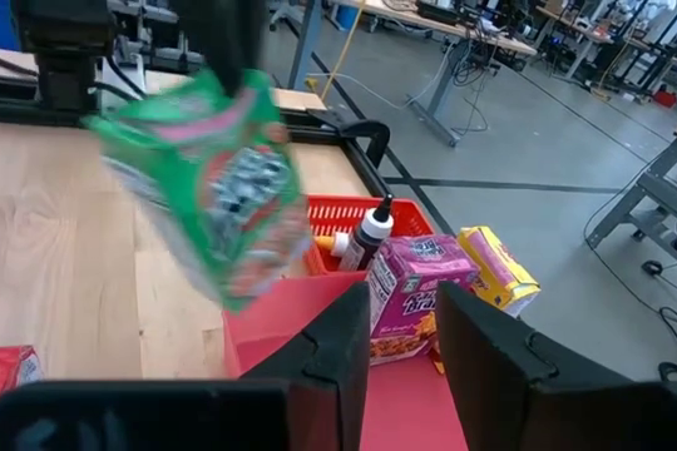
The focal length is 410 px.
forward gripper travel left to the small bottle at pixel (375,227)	25.0 cm.
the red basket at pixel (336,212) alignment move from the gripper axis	3.9 cm to the left, then 8.9 cm down.
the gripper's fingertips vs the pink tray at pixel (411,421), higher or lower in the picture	Higher.
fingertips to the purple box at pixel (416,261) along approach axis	18.3 cm.
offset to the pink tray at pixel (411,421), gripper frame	3.1 cm to the right, then 21.7 cm down, then 16.7 cm forward.
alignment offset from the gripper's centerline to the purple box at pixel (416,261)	3.0 cm to the right, then 7.6 cm down.
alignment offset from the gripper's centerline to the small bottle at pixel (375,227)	0.1 cm to the right, then 7.4 cm down.
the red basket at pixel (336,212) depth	45.6 cm.
